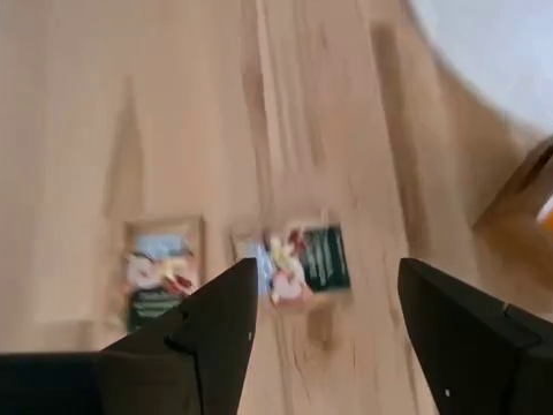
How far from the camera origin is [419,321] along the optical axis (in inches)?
3.51

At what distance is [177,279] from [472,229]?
0.668 feet

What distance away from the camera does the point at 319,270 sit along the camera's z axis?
0.249 meters

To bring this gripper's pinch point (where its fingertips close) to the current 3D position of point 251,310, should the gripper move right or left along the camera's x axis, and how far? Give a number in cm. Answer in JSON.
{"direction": "left", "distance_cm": 2.4}

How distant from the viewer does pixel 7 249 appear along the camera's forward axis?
28.1 cm

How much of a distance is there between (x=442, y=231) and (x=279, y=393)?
152 mm

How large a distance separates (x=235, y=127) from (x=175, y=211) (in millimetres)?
76

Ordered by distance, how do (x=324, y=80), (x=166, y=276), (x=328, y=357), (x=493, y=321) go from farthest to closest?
1. (x=324, y=80)
2. (x=166, y=276)
3. (x=328, y=357)
4. (x=493, y=321)

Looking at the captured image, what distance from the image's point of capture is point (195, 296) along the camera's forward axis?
0.080m

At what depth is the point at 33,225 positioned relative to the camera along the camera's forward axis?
0.929 feet

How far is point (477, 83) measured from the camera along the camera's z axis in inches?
10.55

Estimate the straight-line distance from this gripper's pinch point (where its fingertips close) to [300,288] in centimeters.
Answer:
14.4

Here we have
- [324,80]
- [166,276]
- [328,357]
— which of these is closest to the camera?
[328,357]

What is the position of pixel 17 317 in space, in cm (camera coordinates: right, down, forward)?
(-18.0, 7.7, 26.9)

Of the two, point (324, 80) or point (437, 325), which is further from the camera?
point (324, 80)

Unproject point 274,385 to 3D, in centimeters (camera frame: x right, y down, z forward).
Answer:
(-0.1, 11.4, 23.9)

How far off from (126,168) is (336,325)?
19.0 cm

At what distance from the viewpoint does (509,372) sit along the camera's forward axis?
0.058 metres

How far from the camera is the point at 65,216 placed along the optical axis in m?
0.282

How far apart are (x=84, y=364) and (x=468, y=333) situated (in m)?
0.064

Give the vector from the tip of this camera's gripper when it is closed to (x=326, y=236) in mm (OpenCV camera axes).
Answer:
(17, 2, 145)

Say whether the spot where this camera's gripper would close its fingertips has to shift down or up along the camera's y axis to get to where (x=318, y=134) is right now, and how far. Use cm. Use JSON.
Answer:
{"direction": "up", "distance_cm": 7.2}

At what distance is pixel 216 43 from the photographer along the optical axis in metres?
0.300

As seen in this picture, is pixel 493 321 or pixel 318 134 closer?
pixel 493 321

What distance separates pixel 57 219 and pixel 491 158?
31.7 centimetres

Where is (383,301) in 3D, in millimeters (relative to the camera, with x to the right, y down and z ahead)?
(71, 62, 243)

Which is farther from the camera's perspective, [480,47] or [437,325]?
[480,47]
